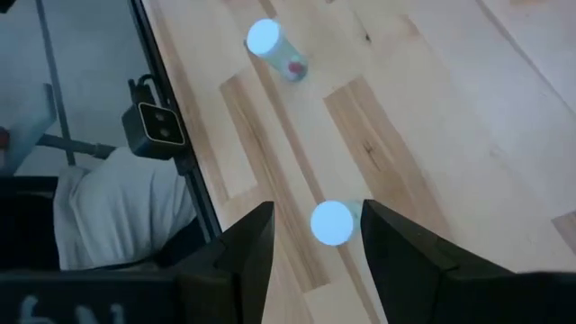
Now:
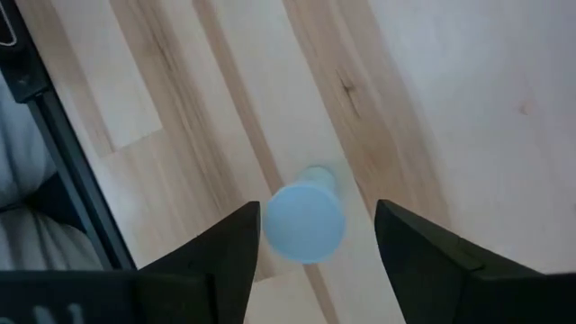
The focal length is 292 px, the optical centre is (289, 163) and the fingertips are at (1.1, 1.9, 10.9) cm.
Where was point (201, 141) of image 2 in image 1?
[280, 191]
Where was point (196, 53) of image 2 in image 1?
[276, 138]
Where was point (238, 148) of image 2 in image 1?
[302, 194]
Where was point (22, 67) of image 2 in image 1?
[184, 156]
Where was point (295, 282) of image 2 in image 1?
[344, 288]
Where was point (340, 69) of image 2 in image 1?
[364, 140]
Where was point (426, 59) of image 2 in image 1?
[418, 128]
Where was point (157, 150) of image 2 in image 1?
[253, 198]
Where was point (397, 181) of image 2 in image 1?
[408, 208]
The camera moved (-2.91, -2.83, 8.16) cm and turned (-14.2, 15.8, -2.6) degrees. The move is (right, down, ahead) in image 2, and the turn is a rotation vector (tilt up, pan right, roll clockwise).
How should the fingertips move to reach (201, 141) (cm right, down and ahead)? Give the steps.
In image 1: (280, 191)
Lens distortion: small
Without the rotation = (280, 191) rotated by (14.2, -15.8, 2.6) degrees = (196, 115)
Shift in y = 115 - 141 = -26 px
Pixels from centre = 115 - 163 = -48 px
Depth = (focal length · move down - pixels from centre · move ahead) / shift = (292 · (-2.83) - (-48) · 8.16) / (-26) = (-826.36 - (-391.68)) / (-26) = -434.68 / (-26) = 16.7 cm
Right of the camera = (x - centre x) · depth / focal length = (201 - 289) · 16.7 / 292 = -5.0 cm
Down from the camera = (y - centre y) · depth / focal length = (141 - 163) · 16.7 / 292 = -1.3 cm
Offset = (right, down, depth) - fingertips = (-5.0, -1.3, 16.7) - (1.1, 1.9, 10.9) = (-6.1, -3.2, 5.8) cm
Between the fingers? no
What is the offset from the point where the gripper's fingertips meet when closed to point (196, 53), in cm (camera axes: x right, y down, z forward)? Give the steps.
In image 1: (276, 138)
Lens distortion: small
Without the rotation = (276, 138) rotated by (14.2, -15.8, 2.6) degrees = (192, 55)
Shift in x = 192 - 196 = -4 px, too small to triangulate
Estimated depth ≈ 15.5 cm
Right of the camera = (x - centre x) · depth / focal length = (196 - 289) · 15.5 / 292 = -4.9 cm
Down from the camera = (y - centre y) · depth / focal length = (53 - 163) · 15.5 / 292 = -5.8 cm
Offset = (right, down, depth) - fingertips = (-4.9, -5.8, 15.5) - (1.1, 1.9, 10.9) = (-6.0, -7.7, 4.6) cm
Between the fingers? no
